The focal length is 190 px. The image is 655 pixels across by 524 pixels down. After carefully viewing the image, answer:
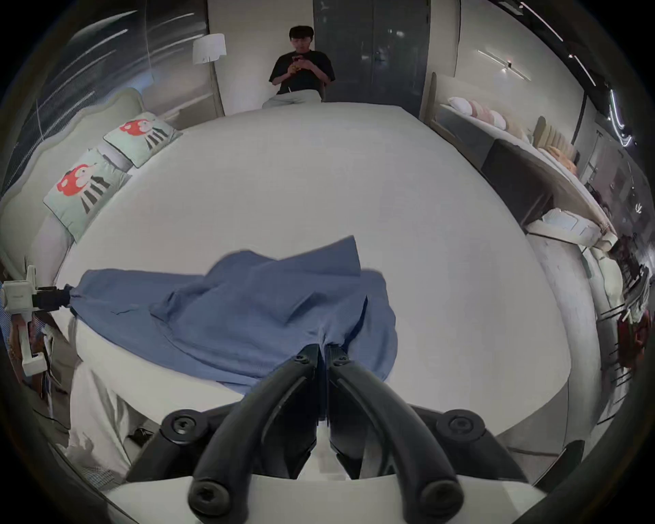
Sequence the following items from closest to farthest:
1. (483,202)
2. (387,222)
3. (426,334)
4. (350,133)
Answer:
(426,334)
(387,222)
(483,202)
(350,133)

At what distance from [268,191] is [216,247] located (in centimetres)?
14.8

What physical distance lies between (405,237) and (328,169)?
230mm

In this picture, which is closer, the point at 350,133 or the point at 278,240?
the point at 278,240

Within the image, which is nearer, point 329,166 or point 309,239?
point 309,239

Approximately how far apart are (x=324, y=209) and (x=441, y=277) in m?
0.204

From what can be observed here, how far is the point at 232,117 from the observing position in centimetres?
89.2

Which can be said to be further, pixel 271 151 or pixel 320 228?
pixel 271 151

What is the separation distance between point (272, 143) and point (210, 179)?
221 mm

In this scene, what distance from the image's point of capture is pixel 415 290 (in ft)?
0.731

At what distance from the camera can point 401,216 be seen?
29.7 cm

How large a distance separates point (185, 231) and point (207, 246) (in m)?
0.082

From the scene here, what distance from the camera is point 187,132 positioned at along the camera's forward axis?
35.01 inches

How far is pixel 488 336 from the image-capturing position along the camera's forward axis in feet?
0.594

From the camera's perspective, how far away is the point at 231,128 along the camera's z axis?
0.698m

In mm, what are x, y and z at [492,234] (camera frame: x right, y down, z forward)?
(312, -54, 280)

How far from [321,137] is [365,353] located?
57.4cm

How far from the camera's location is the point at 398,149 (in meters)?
0.462

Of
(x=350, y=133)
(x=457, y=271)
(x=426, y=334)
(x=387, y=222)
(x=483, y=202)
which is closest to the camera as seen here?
(x=426, y=334)

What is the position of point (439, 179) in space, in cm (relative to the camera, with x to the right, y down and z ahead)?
(26.1, -19.4, 37.6)

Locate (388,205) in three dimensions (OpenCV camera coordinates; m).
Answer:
(0.103, -0.098, 0.312)

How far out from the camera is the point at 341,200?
31.9 centimetres

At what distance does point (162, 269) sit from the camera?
0.243 m
